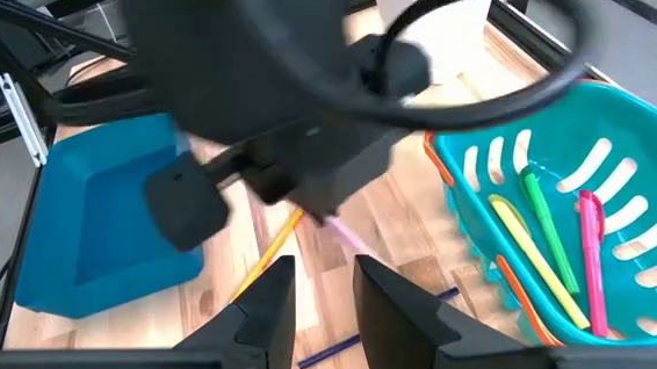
Q1. How far am I from the green pen seen at (532, 189), measured at the fingertips?
a. 0.35 metres b. 0.16 metres
A1. a.

Q2. Could you tell me how far to the left or right the bright pink pen seen at (591, 205) is from the fingers?
a. 0.27 metres to the right b. 0.27 metres to the left
A2. a.

Q3. Which is closest to the pincers, the yellow pencil seen at (500, 205) or the teal bin seen at (101, 261)?
a. the teal bin b. the yellow pencil
A3. b.

Q4. From this vantage point, how far off is the bright pink pen seen at (591, 205)?
a. 0.68 metres b. 0.35 metres c. 0.48 metres d. 0.25 metres
A4. b.

